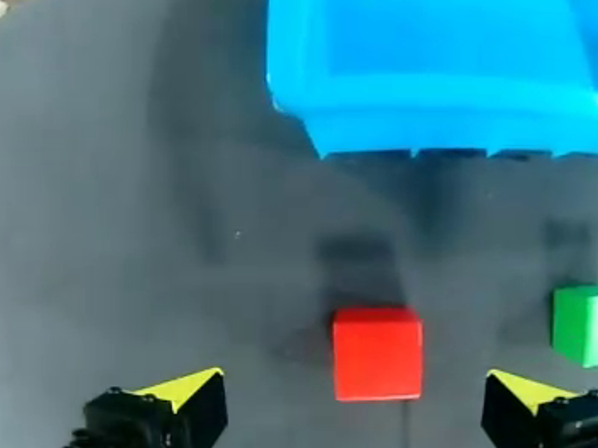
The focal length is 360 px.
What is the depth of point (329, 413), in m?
0.144
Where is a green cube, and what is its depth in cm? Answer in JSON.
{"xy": [593, 314], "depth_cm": 11.6}
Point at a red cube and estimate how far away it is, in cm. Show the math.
Position in the image: (377, 339)
Opposite edges: (334, 355), (421, 355)
Apparent size = 421 - 334 = 87 px
True size ≈ 2.9 cm
Distance = focal length · true size / apparent size = 360 · 2.9 / 87 = 12.0 cm
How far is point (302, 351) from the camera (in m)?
0.145
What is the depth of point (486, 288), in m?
0.145
